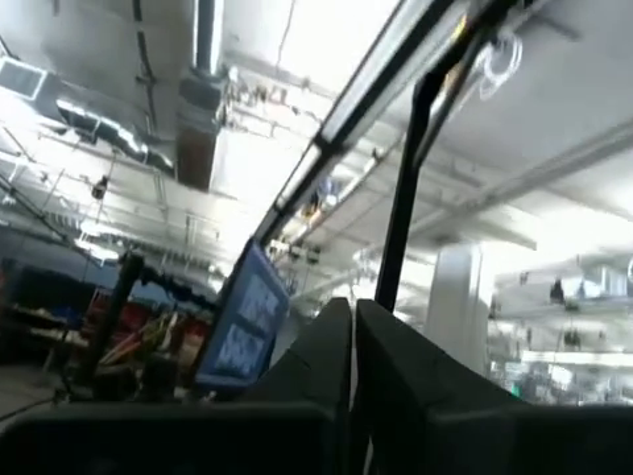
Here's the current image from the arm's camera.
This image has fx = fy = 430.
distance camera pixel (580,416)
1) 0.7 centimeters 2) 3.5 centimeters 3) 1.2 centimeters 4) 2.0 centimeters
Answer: 2
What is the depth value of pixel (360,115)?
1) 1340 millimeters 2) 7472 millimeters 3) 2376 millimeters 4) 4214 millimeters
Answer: 3
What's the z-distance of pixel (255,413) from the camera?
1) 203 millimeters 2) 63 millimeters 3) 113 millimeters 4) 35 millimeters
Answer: 4
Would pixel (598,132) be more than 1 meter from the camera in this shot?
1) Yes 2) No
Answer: 1
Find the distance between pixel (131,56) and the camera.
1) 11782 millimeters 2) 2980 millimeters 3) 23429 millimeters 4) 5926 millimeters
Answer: 2
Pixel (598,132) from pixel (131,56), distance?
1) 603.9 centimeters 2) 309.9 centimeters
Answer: 2
